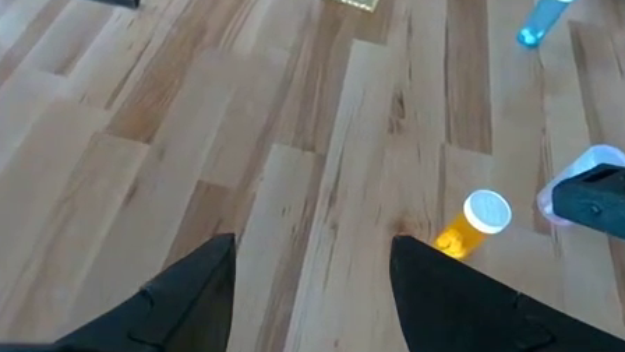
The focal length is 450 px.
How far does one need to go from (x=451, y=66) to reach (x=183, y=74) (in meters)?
0.246

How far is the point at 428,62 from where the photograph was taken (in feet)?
1.416

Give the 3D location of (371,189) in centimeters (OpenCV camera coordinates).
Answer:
(4.4, 1.0, 34.5)

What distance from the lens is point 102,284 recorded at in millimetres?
275

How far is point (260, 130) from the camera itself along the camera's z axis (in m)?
0.358

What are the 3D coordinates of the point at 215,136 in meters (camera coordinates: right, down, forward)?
(-0.076, -0.031, 0.348)

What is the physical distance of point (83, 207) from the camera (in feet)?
0.982

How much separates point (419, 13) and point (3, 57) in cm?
38.9

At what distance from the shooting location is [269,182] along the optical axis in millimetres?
334

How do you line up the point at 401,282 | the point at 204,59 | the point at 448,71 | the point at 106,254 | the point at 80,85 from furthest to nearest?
the point at 448,71, the point at 204,59, the point at 80,85, the point at 106,254, the point at 401,282

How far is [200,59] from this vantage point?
0.390 m

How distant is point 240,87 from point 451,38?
0.220 m

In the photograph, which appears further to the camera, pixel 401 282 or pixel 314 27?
pixel 314 27

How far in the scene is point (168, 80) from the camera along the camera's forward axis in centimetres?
37.1

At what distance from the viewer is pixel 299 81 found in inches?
15.47

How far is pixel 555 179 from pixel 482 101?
0.313 ft

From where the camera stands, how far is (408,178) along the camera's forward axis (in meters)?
0.356

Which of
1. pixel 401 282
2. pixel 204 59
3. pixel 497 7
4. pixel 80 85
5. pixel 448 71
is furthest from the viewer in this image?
pixel 497 7

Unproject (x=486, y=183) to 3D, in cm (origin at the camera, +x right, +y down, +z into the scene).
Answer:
(13.6, 0.6, 36.5)

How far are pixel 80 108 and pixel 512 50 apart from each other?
0.403m

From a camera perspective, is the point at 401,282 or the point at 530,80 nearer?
the point at 401,282

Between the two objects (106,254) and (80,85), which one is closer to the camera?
(106,254)

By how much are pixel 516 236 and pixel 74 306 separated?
0.307 metres
